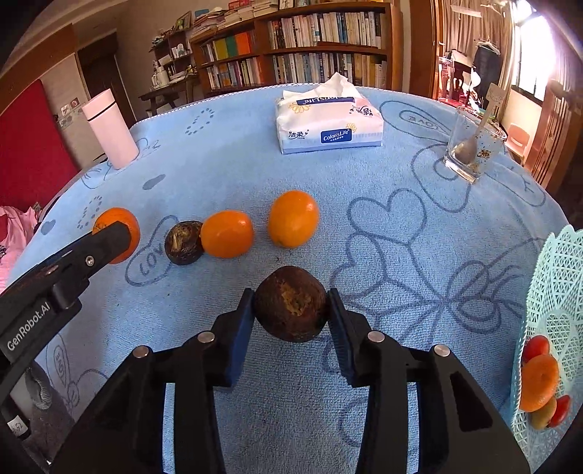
### What's the as-the-crow-flies distance from the surface at (312, 375) to the surface at (289, 212)? A rough figure will do.
11 cm

### depth of the surface at (289, 212)
A rough figure will do.
16 cm

### Can you tell me whether the surface at (332, 183) or the surface at (379, 305) is closer to the camera?
the surface at (379, 305)

